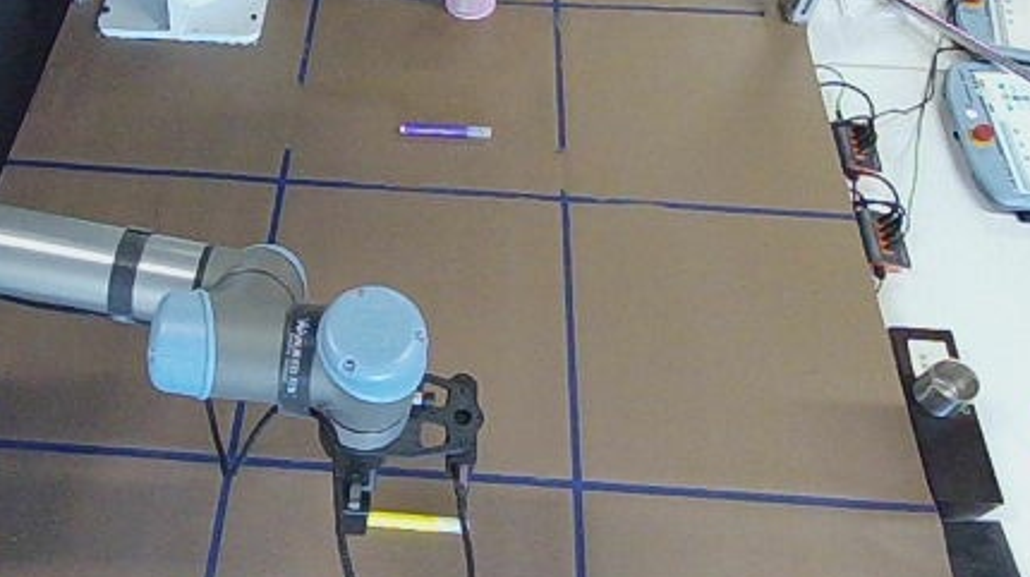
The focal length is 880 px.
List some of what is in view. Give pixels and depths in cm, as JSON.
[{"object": "black box under cup", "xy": [956, 453], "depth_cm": 106.5}, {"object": "small steel cup", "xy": [942, 391], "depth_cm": 107.6}, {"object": "long metal rod", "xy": [901, 3], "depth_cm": 158.7}]
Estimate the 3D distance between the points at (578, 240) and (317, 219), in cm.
35.7
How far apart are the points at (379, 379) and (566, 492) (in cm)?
50.8
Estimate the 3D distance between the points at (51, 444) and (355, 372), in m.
0.61
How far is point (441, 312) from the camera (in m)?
1.14
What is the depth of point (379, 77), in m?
1.37
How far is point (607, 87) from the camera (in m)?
1.36
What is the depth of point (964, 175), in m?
1.38
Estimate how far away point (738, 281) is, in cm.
116.1
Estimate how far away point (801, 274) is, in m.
1.16
